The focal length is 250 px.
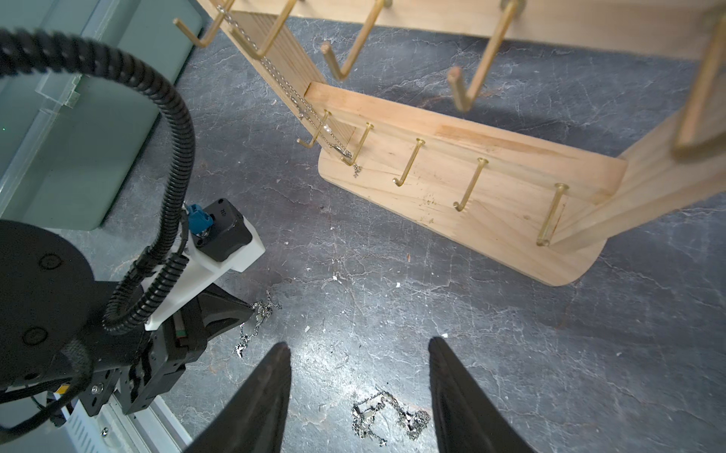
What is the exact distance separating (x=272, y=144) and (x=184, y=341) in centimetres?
23.1

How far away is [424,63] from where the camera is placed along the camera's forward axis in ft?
0.918

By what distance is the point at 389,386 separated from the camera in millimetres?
216

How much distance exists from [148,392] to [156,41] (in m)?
0.478

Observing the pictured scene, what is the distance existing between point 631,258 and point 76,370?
1.256 feet

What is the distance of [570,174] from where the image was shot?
0.128m

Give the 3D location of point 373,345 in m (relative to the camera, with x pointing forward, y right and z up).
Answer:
(0.229, 0.014, -0.106)

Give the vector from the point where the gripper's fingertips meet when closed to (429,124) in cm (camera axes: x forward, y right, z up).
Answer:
(6.5, 4.5, 10.7)

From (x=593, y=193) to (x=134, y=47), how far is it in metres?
0.577

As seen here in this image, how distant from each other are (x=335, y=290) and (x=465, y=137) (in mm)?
175

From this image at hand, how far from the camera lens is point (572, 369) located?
0.178m

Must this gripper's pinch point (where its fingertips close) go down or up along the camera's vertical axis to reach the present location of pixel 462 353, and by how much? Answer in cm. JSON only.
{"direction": "down", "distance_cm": 5.0}

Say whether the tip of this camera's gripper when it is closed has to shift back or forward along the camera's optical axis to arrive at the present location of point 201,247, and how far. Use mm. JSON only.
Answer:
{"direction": "forward", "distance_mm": 80}

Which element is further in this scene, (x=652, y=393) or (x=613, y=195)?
(x=652, y=393)

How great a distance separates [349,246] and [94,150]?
1.431 feet

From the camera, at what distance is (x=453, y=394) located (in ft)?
0.247

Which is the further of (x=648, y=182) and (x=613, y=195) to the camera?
(x=613, y=195)

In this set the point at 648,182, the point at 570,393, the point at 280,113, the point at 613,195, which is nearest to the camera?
the point at 648,182

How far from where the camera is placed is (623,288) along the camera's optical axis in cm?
17.8

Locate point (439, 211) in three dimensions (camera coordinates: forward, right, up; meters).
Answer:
(0.228, 0.074, 0.006)

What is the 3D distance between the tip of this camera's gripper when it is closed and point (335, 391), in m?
0.168

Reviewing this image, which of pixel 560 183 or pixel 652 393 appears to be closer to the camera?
pixel 560 183

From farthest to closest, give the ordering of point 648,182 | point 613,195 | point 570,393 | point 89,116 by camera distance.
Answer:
point 89,116
point 570,393
point 613,195
point 648,182

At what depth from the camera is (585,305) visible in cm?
18.4

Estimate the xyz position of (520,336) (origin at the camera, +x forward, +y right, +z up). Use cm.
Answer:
(19.3, 12.5, -8.4)

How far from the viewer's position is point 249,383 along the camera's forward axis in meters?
0.076

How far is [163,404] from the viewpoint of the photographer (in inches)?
11.76
